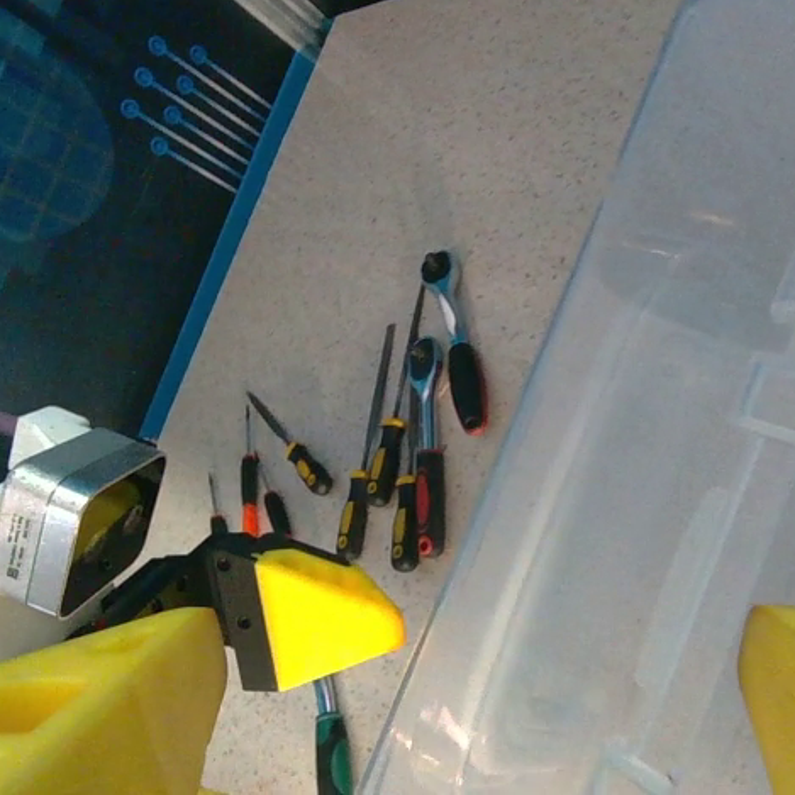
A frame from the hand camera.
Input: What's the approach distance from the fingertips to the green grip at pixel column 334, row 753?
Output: 19.6 cm
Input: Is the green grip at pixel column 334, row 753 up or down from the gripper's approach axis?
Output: Down
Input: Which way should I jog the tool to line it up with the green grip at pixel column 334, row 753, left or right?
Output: Left
